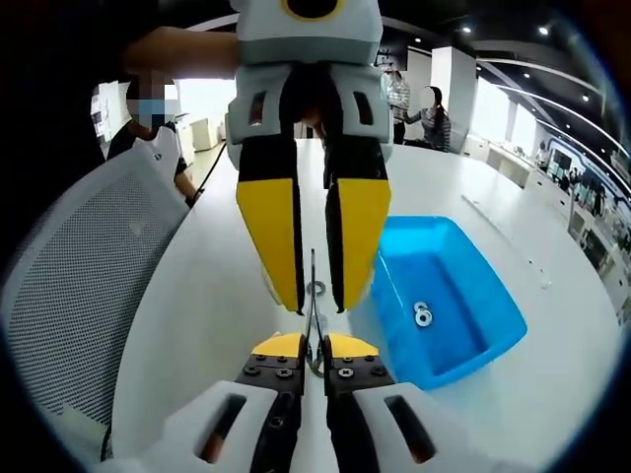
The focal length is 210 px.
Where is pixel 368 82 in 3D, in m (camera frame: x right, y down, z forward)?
(0.028, -0.085, 0.086)

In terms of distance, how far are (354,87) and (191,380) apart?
9.01 inches

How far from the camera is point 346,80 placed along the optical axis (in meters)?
0.09

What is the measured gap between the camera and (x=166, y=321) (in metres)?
0.16

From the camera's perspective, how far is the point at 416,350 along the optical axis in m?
0.10

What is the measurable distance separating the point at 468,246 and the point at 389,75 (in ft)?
6.61

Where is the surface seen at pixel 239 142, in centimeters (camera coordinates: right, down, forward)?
(-3.2, -4.1, 7.5)

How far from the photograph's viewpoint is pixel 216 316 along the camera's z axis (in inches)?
6.68

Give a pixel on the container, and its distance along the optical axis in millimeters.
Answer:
(463,335), 150 millimeters

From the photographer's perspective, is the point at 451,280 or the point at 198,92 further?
the point at 198,92

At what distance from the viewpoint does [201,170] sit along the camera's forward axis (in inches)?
100.22

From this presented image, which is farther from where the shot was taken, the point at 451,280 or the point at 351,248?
the point at 451,280

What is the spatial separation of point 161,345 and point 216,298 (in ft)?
0.26

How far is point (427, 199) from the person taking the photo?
0.36m

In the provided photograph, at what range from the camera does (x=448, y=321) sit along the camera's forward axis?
165mm

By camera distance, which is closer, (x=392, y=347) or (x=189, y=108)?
(x=392, y=347)

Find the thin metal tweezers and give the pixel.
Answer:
[312,287]

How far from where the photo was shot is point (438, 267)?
221 millimetres

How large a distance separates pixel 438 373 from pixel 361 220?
0.15m
